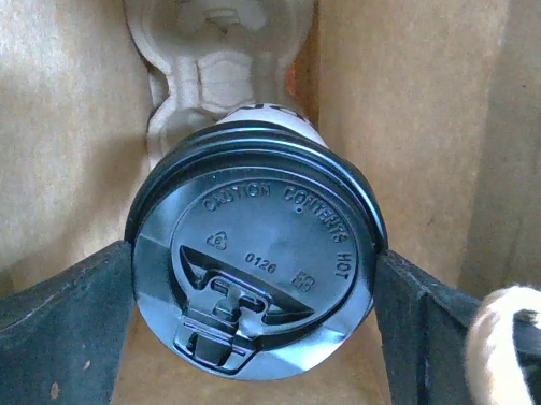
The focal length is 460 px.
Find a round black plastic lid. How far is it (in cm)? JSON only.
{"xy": [255, 234], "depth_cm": 13.8}
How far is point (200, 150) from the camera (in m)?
0.14
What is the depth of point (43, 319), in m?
0.09
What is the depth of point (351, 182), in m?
0.14
